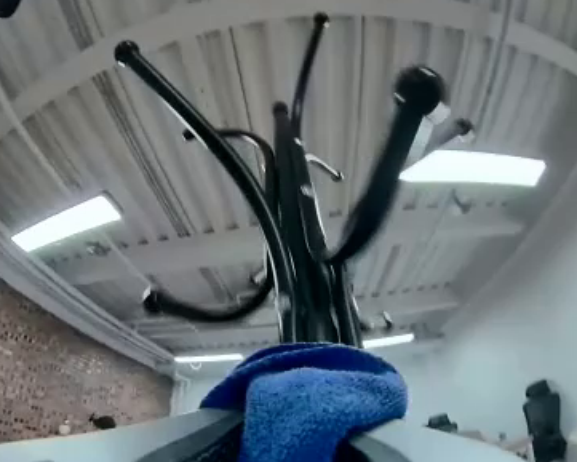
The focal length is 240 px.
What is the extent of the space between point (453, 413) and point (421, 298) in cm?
235.0

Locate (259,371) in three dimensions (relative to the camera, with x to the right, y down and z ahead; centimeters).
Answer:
(-1.1, 5.4, 8.3)

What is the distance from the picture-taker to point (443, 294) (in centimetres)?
341.4

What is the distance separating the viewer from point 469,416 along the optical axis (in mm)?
2675

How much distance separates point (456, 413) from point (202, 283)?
15.782 ft

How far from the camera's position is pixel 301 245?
6.33 inches

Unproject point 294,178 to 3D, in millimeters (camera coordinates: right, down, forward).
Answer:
(6, -47, 218)

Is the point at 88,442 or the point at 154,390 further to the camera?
the point at 154,390

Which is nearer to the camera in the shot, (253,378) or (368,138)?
(253,378)

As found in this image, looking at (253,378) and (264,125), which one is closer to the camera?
(253,378)

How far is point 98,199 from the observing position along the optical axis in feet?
4.111

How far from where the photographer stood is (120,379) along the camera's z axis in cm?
302.7

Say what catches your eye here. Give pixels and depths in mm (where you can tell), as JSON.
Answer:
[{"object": "cloth", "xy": [294, 435]}, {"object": "pole", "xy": [301, 253], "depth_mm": 157}]

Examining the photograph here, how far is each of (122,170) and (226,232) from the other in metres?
1.100

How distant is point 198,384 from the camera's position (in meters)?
4.282

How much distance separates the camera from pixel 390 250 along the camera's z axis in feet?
9.140

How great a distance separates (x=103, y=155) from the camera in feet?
5.516

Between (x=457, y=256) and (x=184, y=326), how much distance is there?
4098 mm
